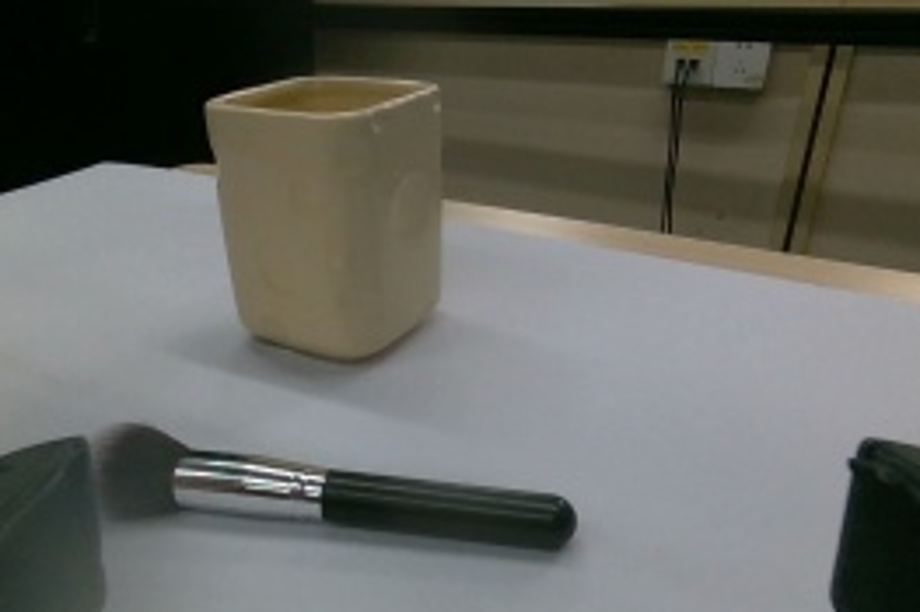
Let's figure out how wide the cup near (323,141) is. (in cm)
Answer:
9.6 centimeters
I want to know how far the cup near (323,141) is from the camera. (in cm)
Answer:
28.9 centimeters
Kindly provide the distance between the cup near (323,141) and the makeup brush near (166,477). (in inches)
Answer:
5.5 inches
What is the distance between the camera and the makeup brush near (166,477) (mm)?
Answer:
255 millimeters
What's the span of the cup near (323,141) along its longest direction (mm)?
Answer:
135 millimeters
